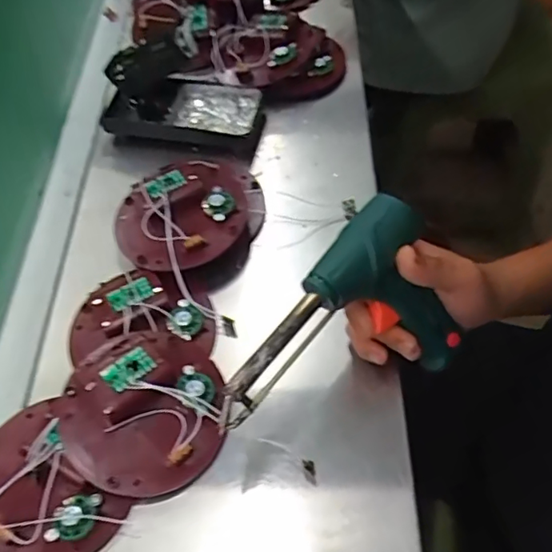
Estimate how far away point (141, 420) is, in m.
0.38
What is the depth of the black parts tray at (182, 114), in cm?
60.0
